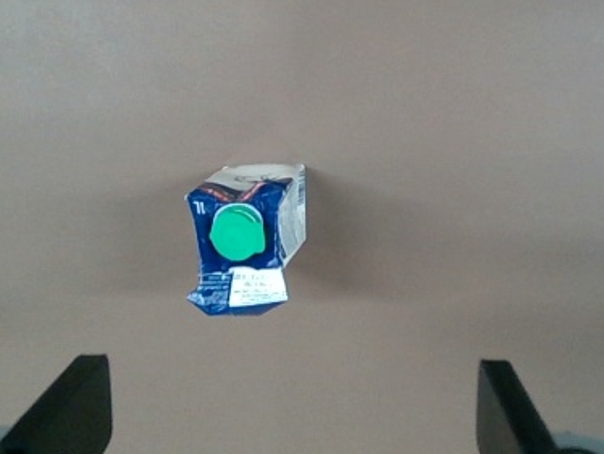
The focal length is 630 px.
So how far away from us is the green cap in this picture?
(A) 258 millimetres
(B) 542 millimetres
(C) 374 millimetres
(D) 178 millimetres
(C)
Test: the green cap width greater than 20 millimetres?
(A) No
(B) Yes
(B)
